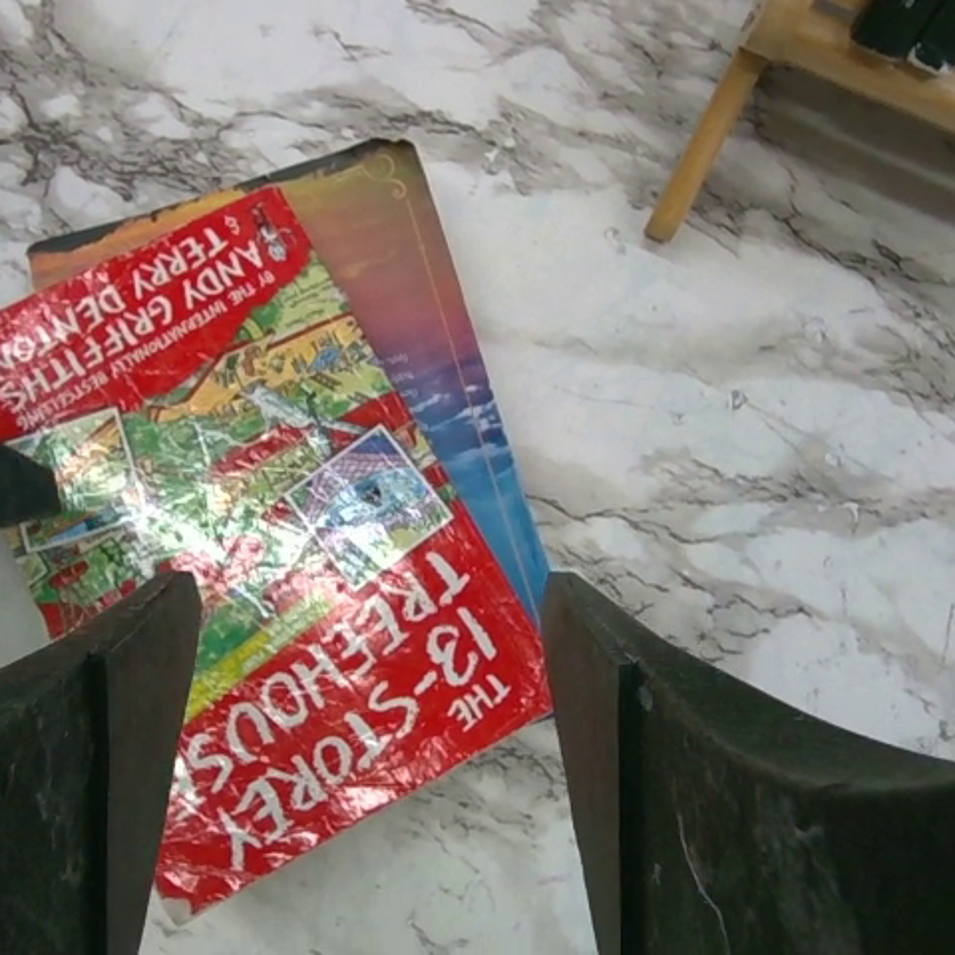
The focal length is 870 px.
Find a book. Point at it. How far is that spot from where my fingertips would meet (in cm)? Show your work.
Where the fingertips would meet: at (364, 590), depth: about 14.9 cm
Book: at (178, 373), depth: about 28.0 cm
Ahead = object depth - fingertip depth = 28.0 - 14.9 = 13.1 cm
Right of the fingertips: about -6.7 cm
Down from the fingertips: about -5.4 cm
Distance = sqrt(ahead^2 + right^2 + down^2) = sqrt(13.1^2 + (-6.7)^2 + (-5.4)^2) = 15.7 cm
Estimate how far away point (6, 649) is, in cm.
30.0
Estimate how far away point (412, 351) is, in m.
0.296
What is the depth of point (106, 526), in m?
0.267
